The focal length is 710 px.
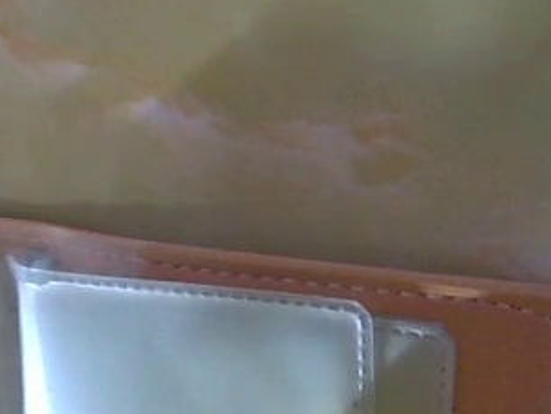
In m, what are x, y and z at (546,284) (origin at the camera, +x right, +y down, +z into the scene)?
(0.033, 0.009, 0.090)

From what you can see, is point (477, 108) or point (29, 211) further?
point (29, 211)

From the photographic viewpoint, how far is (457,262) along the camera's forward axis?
9.3 cm

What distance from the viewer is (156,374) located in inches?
4.12

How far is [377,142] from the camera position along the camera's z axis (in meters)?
0.093

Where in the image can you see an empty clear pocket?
(202, 400)

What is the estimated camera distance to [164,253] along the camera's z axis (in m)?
0.106

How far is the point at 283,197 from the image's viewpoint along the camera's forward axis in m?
0.099

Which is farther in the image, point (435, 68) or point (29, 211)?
point (29, 211)

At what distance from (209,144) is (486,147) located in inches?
1.47

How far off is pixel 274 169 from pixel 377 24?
0.024 m

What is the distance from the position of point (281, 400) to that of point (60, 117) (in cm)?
5.5

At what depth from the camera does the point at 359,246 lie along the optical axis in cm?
9.7

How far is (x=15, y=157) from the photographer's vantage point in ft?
0.373

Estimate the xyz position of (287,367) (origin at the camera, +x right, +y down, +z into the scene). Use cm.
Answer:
(0.1, 2.2, 9.8)

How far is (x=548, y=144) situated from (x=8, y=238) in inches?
3.23

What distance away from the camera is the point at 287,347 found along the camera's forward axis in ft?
0.321
